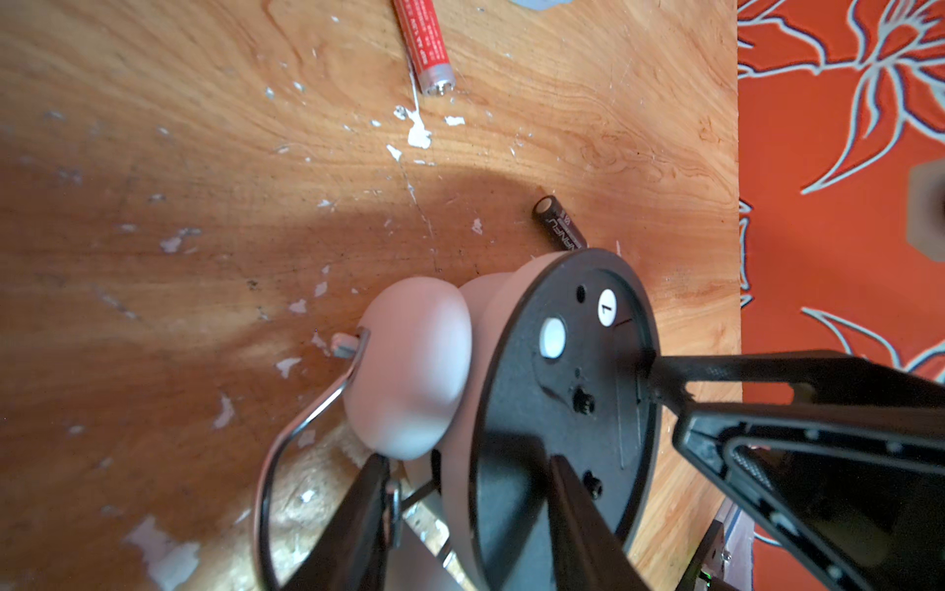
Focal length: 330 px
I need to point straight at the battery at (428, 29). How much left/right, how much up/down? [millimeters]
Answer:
Move 18 mm left and 111 mm up to align with the battery at (428, 29).
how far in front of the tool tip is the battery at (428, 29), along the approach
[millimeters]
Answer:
Around 79 mm to go.
